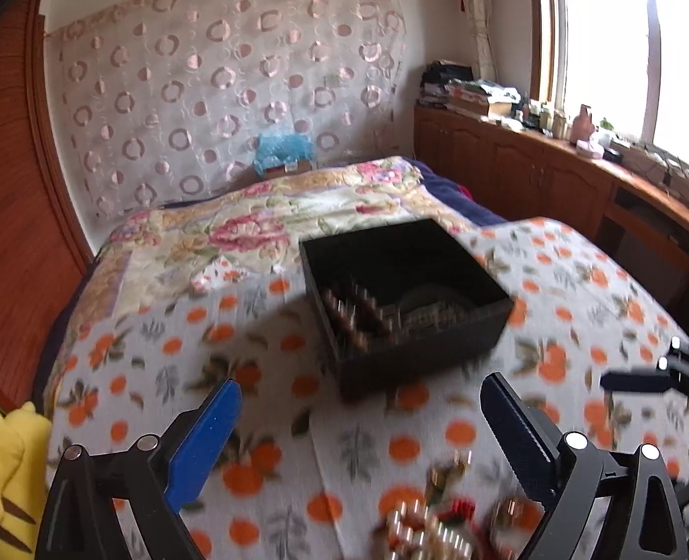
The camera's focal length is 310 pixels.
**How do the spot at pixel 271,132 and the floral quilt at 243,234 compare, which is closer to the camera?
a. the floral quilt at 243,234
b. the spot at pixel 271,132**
a

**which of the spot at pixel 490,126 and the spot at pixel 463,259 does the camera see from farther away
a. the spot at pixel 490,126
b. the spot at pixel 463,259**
a

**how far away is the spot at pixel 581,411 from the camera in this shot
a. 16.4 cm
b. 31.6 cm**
a

